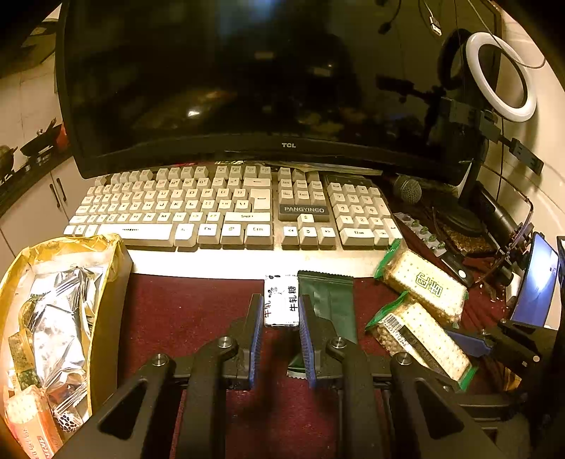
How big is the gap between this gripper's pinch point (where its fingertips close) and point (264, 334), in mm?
42

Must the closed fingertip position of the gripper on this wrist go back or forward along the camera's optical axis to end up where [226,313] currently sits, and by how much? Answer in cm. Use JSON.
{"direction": "forward", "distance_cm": 3.4}

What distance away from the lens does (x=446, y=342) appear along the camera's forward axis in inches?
4.65

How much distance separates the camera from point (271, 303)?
11.8cm

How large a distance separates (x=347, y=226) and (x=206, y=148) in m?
0.21

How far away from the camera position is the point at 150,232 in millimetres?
194

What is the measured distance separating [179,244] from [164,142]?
161mm

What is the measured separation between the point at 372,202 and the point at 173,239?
0.23 meters

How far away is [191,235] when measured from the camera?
19.7 centimetres

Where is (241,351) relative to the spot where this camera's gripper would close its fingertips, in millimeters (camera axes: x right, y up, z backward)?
(-15, -7, 55)

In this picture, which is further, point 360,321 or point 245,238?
point 245,238

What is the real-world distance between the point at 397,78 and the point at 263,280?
0.31 meters

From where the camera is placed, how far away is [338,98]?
0.746 ft

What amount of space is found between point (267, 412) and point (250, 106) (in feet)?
1.01

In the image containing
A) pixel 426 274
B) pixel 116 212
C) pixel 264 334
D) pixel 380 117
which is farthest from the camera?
pixel 380 117

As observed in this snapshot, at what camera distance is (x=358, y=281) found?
197 mm

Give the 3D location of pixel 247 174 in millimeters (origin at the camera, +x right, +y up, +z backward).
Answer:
(-41, 87, -262)

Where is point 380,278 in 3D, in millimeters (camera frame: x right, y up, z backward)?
(100, -35, -197)

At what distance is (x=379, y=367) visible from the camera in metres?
0.07

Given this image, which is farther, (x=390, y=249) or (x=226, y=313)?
(x=390, y=249)

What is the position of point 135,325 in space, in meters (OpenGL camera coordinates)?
(-0.121, -0.069, -0.143)

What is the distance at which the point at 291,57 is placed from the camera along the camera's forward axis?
7.32 inches

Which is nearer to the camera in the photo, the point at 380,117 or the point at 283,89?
the point at 283,89

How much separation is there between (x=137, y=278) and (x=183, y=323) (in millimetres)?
77

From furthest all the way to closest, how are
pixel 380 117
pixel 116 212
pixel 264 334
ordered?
1. pixel 380 117
2. pixel 116 212
3. pixel 264 334

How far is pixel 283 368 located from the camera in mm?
133

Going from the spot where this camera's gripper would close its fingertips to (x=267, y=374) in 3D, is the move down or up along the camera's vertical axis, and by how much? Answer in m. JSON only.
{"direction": "down", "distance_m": 0.055}
